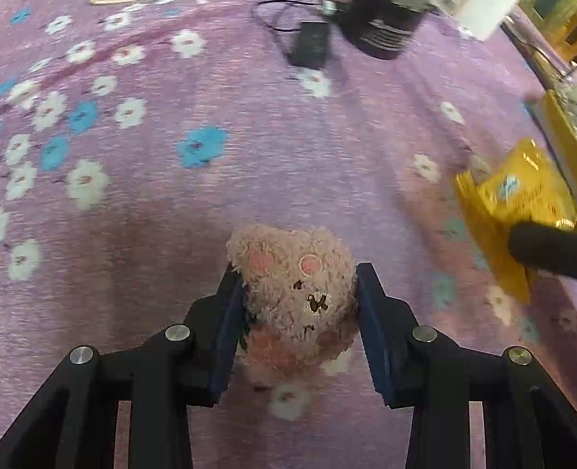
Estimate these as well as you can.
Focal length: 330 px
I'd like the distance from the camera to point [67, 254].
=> around 131 mm
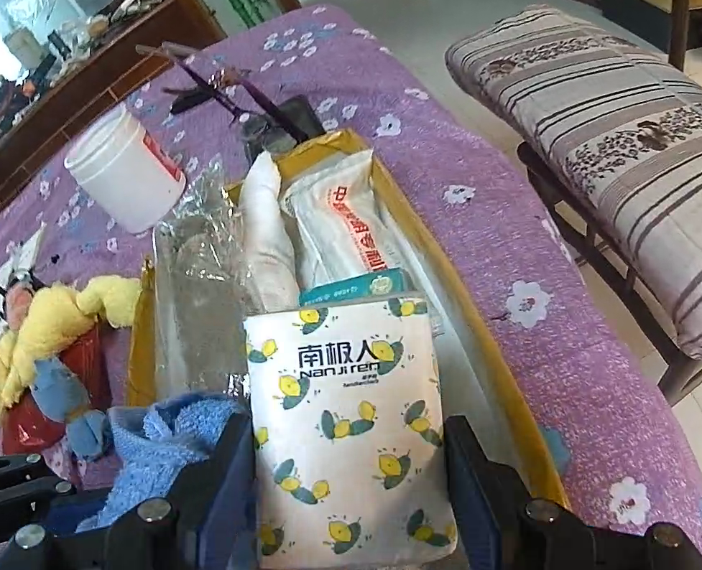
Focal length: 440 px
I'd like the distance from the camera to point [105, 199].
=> around 369 mm
